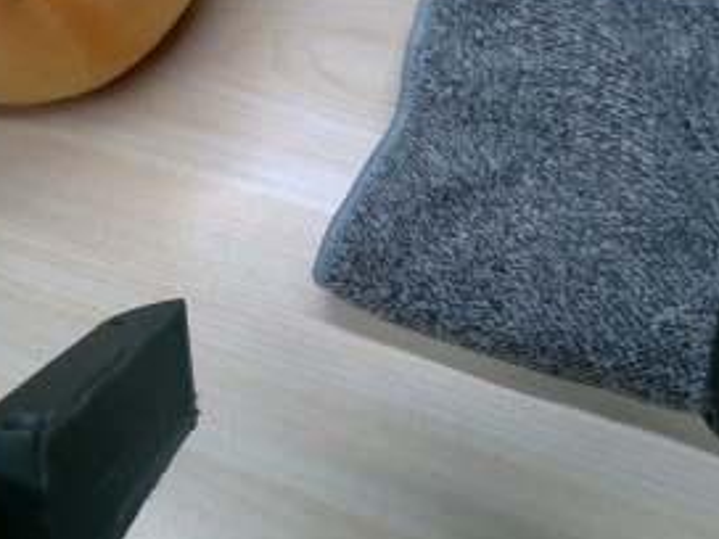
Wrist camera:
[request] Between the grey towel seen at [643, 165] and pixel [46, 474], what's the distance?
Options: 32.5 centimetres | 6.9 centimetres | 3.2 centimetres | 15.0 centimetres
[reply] 15.0 centimetres
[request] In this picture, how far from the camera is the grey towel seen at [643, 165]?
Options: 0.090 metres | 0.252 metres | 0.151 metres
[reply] 0.151 metres
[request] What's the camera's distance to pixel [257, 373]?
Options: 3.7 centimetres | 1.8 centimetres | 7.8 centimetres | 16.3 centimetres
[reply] 16.3 centimetres
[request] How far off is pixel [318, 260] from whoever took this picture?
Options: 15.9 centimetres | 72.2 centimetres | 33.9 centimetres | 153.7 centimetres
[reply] 15.9 centimetres
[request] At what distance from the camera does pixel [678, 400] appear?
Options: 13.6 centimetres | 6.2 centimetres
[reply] 13.6 centimetres
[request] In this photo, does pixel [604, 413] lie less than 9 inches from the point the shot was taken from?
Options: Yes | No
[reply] Yes
